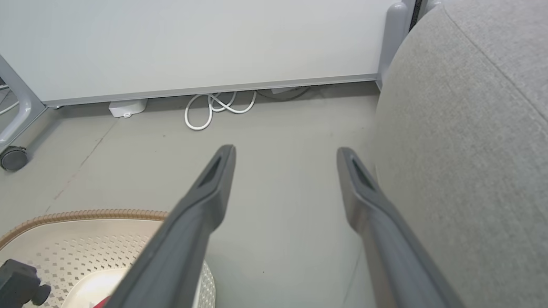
Prompt: Find the depth of point x=475, y=264.
Response: Roughly 14 cm

Prompt: Estimate the distance from the camera to point x=157, y=218.
Response: Roughly 33 cm

Prompt: how much behind point x=397, y=103 is point x=205, y=141
Response: Roughly 36 cm

Prompt: At what distance from the camera does point x=61, y=43 appear?
Response: Roughly 59 cm

Prompt: Distance of point x=61, y=198 from the lens?
Response: Roughly 58 cm

Prompt: Tell me how far into the scene point x=75, y=239 sits, measured from the camera.
Response: Roughly 37 cm

Prompt: What is the distance between point x=397, y=103 and point x=157, y=218, measured point to point?
Response: Roughly 32 cm

Prompt: What's the as-the-crow-flies distance from point x=475, y=264 to point x=205, y=141?
Response: Roughly 58 cm

